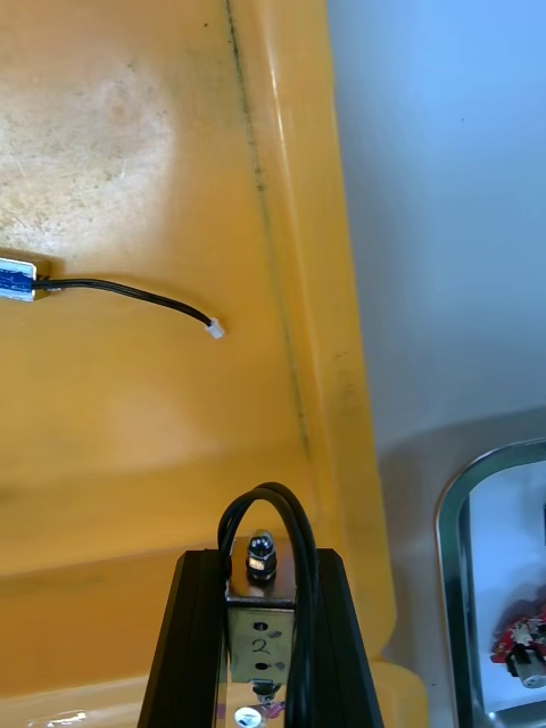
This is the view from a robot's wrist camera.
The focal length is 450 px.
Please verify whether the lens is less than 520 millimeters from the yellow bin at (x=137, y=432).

Yes

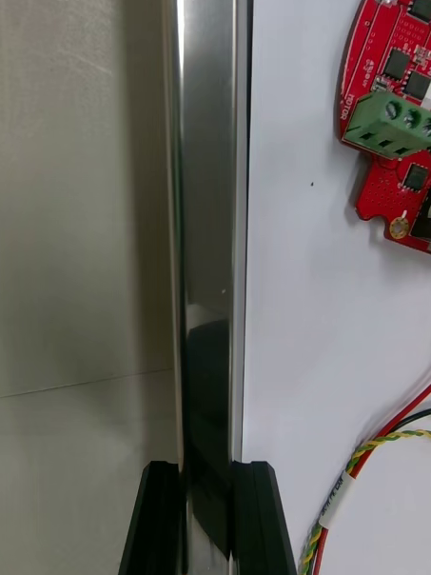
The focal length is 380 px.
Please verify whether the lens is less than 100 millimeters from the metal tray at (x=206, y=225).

Yes

